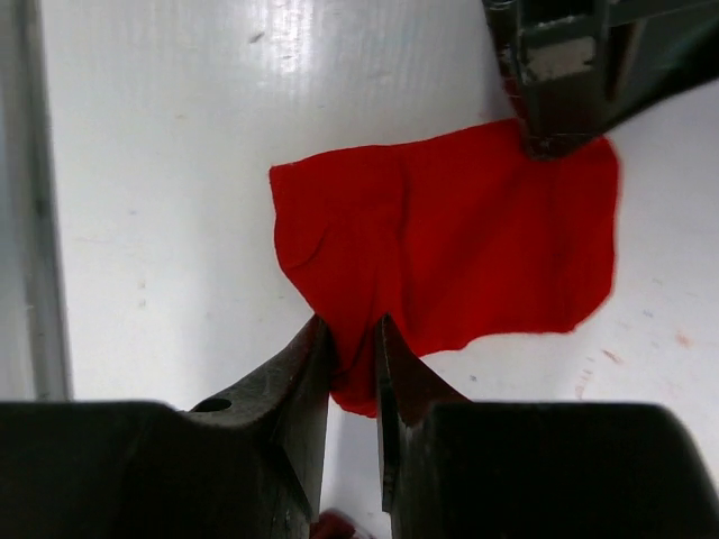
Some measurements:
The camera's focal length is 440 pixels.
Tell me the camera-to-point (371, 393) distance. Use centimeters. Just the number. 14.1
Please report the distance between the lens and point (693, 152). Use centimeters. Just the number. 15.3
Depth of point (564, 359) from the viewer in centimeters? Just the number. 17.6
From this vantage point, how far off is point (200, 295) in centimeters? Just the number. 17.6
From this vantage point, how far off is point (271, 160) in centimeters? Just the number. 16.1
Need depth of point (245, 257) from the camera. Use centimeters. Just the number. 17.1
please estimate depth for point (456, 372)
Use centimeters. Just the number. 18.0
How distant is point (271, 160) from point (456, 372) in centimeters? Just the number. 11.0
